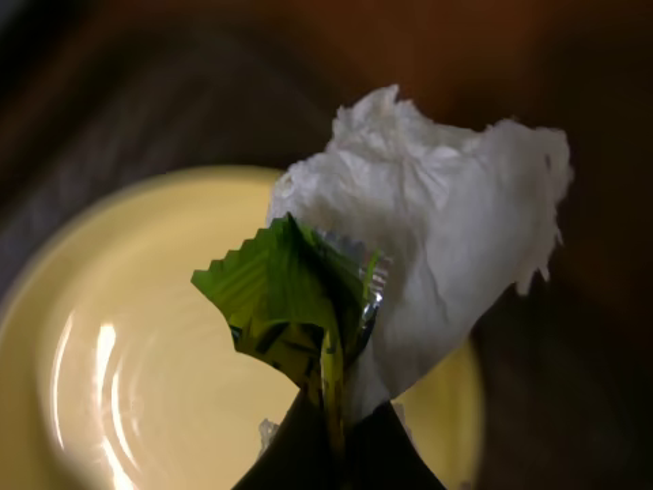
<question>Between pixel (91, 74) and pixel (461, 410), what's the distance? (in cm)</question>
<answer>19.2</answer>
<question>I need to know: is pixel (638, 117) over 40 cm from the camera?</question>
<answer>no</answer>
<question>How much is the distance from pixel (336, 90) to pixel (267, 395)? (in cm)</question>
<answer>12.3</answer>
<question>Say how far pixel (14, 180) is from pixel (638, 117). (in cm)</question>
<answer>25.0</answer>
